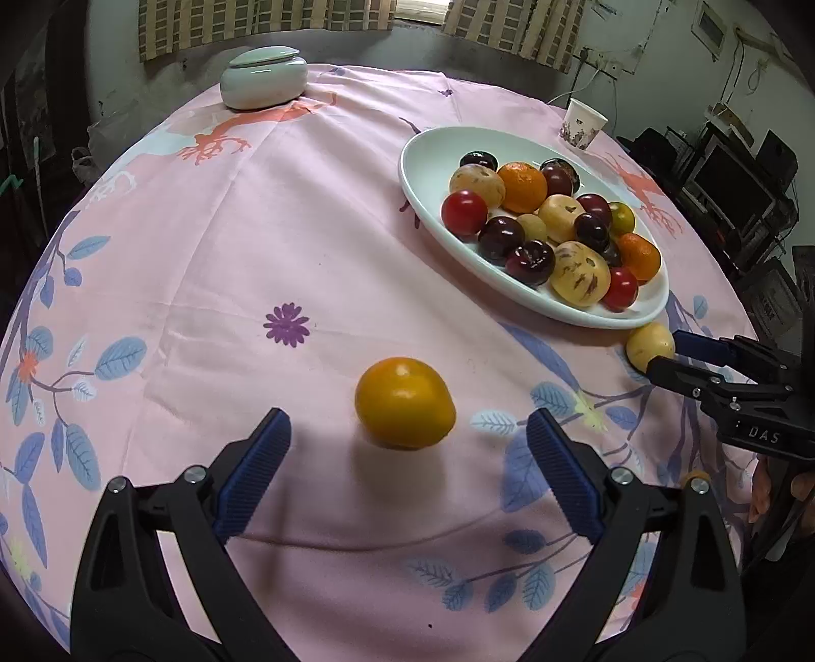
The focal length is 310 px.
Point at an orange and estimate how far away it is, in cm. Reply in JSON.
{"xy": [403, 401], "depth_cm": 11.3}
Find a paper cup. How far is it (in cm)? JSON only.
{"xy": [584, 122], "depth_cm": 36.2}
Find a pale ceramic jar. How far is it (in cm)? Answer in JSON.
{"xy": [264, 77], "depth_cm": 29.6}
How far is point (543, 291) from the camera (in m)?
0.20
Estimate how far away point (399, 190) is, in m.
0.24
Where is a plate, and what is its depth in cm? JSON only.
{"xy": [431, 155], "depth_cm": 24.7}
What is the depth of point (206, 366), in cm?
13.6
